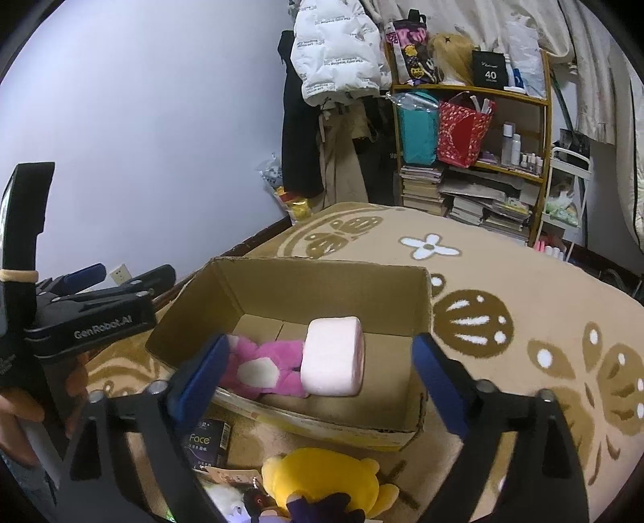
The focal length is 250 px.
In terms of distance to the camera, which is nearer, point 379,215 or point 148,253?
point 379,215

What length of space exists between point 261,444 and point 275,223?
1.307m

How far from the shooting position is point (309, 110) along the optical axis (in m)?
0.927

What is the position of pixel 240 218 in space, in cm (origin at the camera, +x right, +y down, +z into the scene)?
(-42.9, -25.7, 124.2)

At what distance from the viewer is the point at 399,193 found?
1.140 metres

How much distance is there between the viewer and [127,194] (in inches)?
31.20

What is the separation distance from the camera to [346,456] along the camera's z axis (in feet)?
0.529

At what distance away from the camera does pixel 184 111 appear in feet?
2.693

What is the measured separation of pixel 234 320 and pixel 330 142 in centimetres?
96.1

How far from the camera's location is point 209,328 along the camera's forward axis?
0.283m

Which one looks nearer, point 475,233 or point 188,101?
point 475,233

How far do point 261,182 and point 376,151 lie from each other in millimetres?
621

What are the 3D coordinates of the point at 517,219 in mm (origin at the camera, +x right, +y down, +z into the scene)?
(865, -209, 830)

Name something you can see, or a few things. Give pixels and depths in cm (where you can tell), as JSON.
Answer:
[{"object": "open cardboard box", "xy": [322, 278], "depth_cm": 25.4}, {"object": "pale pink roll-shaped plush", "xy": [334, 356], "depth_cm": 22.0}, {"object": "yellow plush", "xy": [326, 481]}, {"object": "pink plush bear", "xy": [261, 367], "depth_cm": 23.6}]

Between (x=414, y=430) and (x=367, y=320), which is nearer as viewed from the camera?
(x=414, y=430)

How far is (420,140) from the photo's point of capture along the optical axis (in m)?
0.882

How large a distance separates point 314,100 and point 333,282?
81.0 centimetres

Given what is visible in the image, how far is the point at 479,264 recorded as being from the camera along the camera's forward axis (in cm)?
35.7
